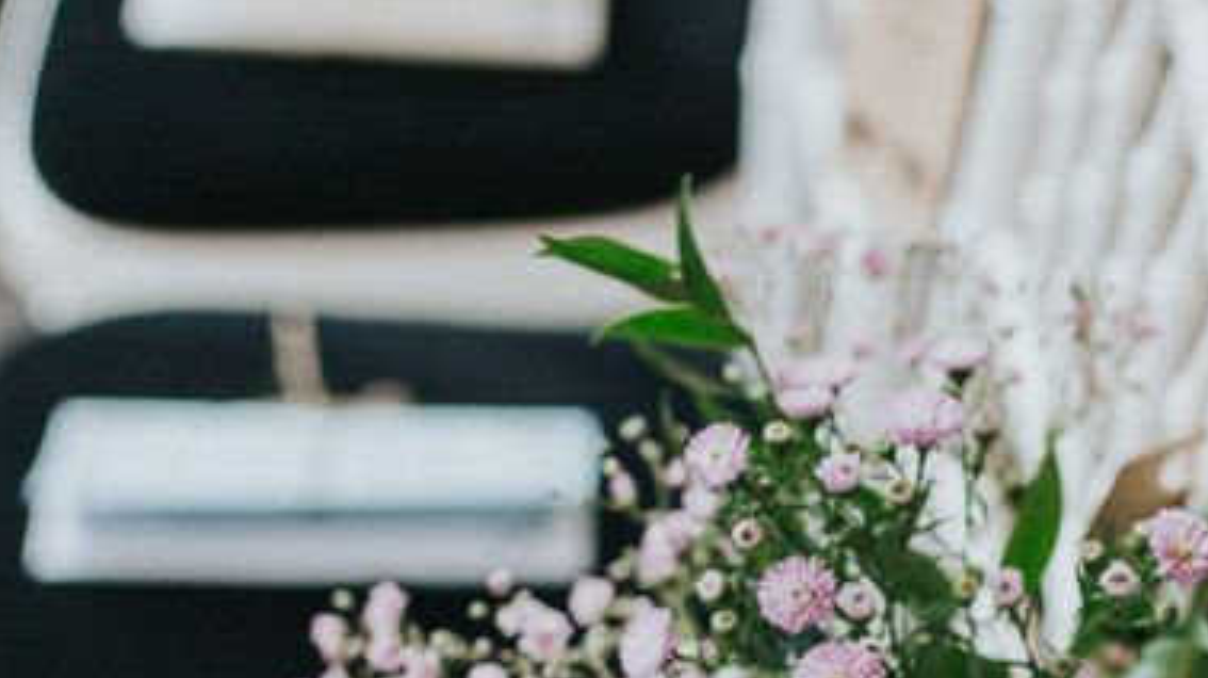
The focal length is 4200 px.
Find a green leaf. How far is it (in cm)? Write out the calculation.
Location: (672, 331)
Edge pixels: (599, 331), (746, 337)
Size in pixels = √((746 - 599)² + (337 - 331)²) = 147 px
True size ≈ 3.6 cm
Depth = focal length × true size / size in pixels = 4200 × 3.6 / 147 = 102.9 cm
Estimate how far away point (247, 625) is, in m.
1.510
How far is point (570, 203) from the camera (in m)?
1.703
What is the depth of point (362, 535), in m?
1.501
